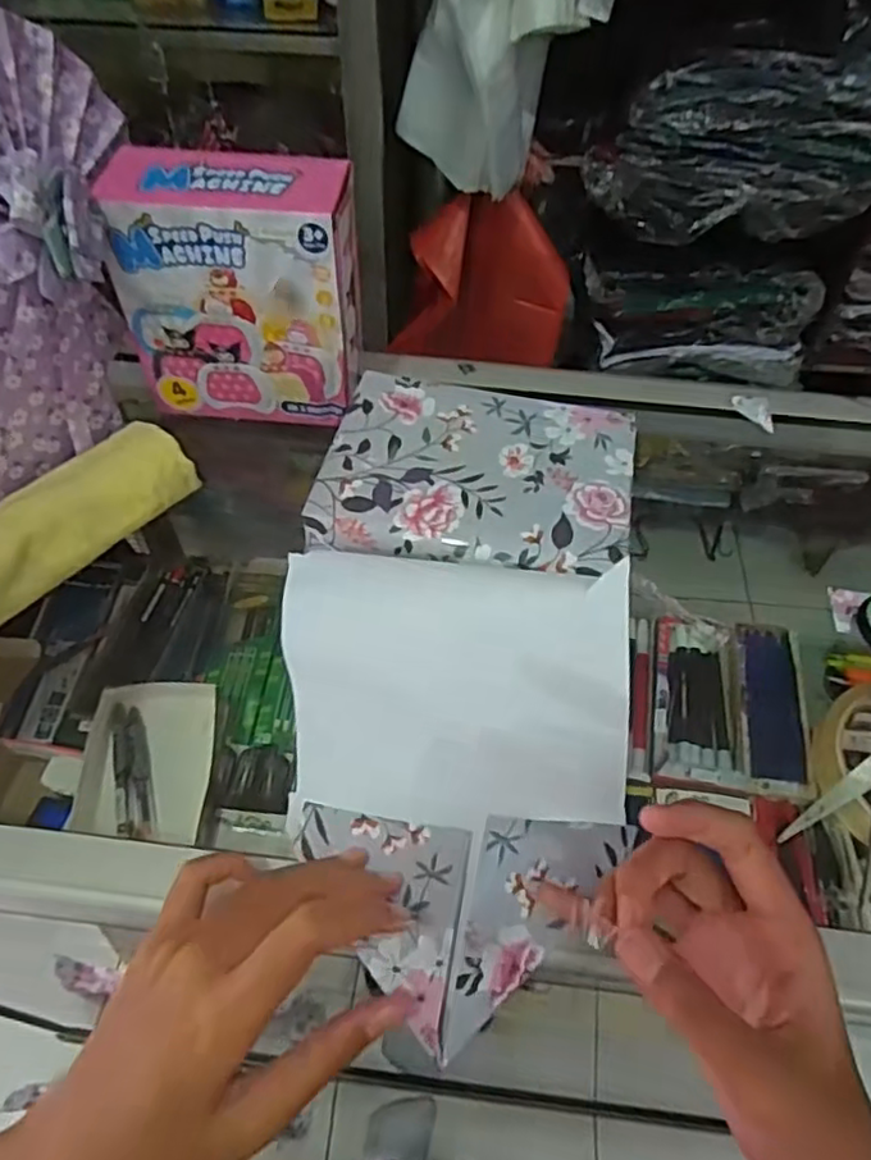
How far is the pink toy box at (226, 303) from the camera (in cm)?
45.5
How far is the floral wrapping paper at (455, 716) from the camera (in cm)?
34.0
